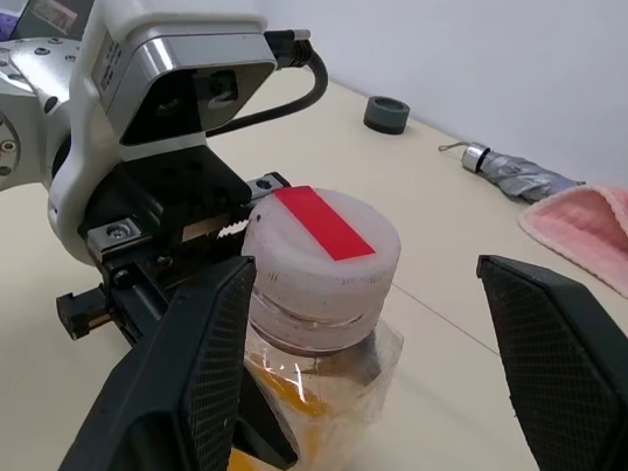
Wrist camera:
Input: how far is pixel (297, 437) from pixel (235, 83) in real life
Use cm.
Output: 10.8cm
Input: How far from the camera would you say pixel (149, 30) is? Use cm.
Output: 11.9cm
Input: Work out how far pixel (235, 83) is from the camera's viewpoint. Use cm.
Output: 14.3cm
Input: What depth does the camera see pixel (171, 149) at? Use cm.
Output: 16.9cm
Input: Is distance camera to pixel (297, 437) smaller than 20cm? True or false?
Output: true
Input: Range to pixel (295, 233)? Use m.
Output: 0.126m
